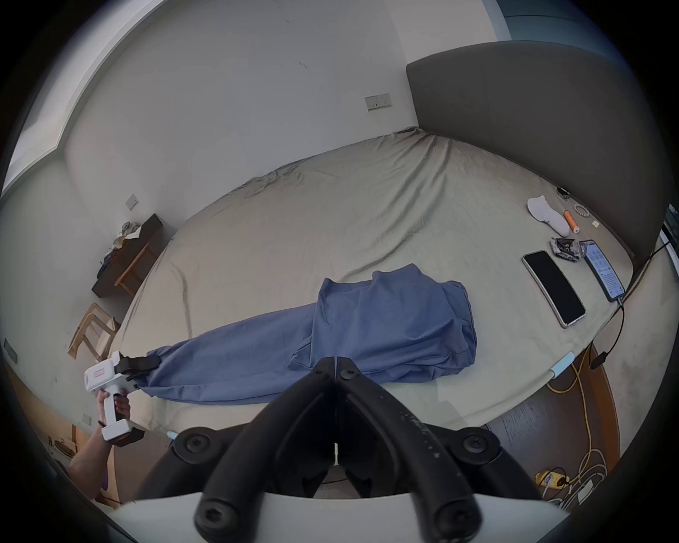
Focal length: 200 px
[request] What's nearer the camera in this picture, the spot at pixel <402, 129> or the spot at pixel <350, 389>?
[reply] the spot at pixel <350, 389>
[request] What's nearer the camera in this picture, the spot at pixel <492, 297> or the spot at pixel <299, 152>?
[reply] the spot at pixel <492, 297>
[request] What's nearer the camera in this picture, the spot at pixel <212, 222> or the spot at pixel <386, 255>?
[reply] the spot at pixel <386, 255>
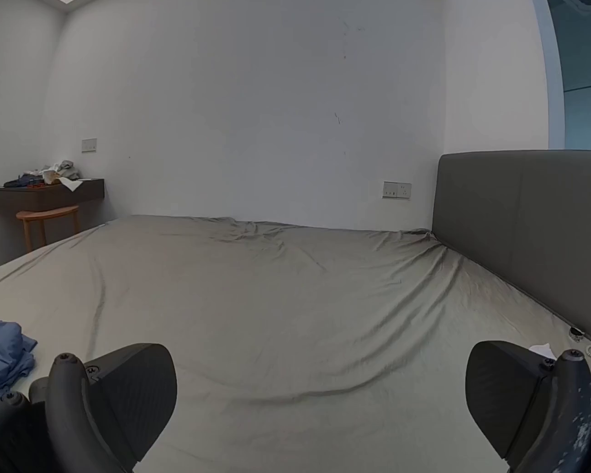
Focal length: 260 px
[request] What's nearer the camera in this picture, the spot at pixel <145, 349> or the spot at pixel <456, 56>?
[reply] the spot at pixel <145, 349>
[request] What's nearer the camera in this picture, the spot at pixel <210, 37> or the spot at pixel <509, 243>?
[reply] the spot at pixel <509, 243>
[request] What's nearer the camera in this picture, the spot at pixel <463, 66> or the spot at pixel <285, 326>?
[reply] the spot at pixel <285, 326>
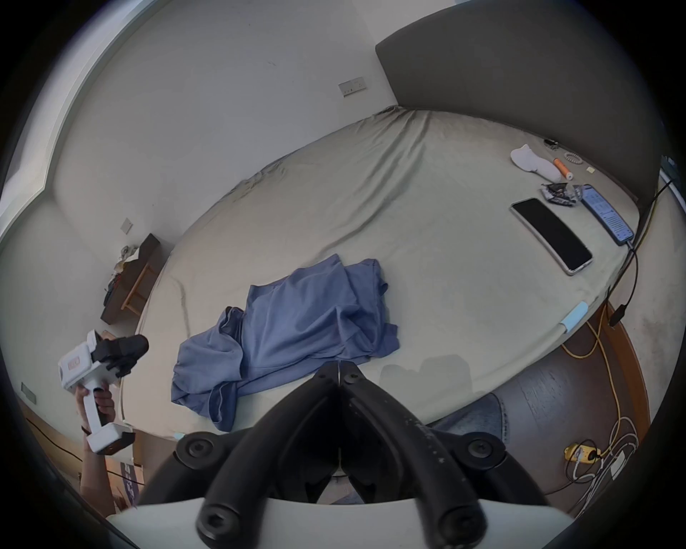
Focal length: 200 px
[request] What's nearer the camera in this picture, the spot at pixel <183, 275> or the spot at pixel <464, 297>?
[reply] the spot at pixel <464, 297>
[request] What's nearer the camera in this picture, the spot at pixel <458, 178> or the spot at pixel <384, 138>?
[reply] the spot at pixel <458, 178>
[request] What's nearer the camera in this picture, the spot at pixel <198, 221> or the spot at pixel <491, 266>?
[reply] the spot at pixel <491, 266>
